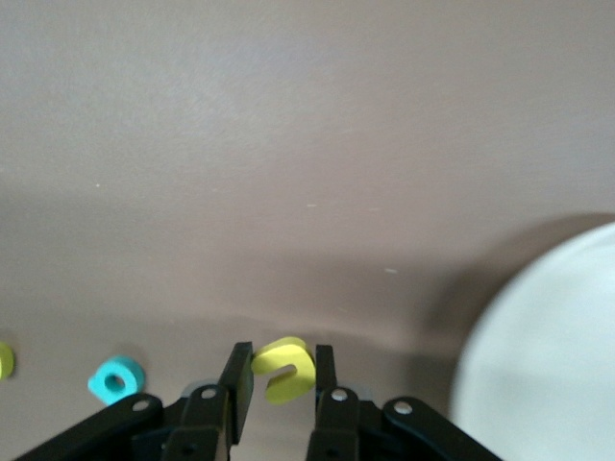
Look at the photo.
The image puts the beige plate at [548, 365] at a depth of 191 millimeters.
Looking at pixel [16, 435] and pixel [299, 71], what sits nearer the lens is pixel [299, 71].
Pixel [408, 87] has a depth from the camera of 184 millimeters.
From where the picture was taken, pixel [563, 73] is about 180 millimeters away.
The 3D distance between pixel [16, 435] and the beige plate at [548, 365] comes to 298 millimeters.
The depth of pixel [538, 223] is 188 millimeters.
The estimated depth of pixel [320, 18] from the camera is 182 millimeters.
